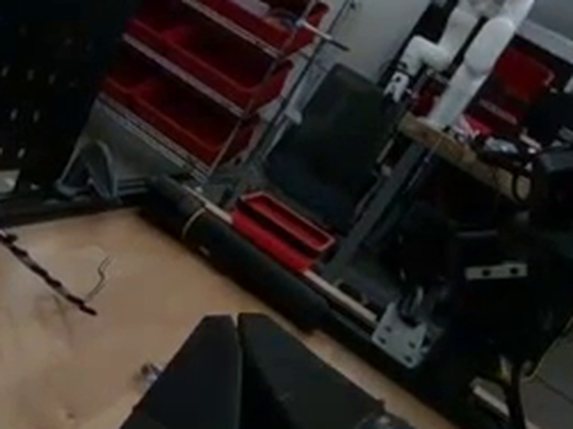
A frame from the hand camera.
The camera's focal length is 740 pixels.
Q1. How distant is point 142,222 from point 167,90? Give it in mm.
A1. I'd say 3247 mm.

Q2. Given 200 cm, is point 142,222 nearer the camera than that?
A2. yes

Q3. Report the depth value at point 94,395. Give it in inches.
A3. The camera is 17 in from point 94,395.

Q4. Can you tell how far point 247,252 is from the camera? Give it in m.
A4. The camera is 0.75 m from point 247,252.

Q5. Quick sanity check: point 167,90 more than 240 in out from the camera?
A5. no

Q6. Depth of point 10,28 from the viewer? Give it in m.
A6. 0.47 m or so.

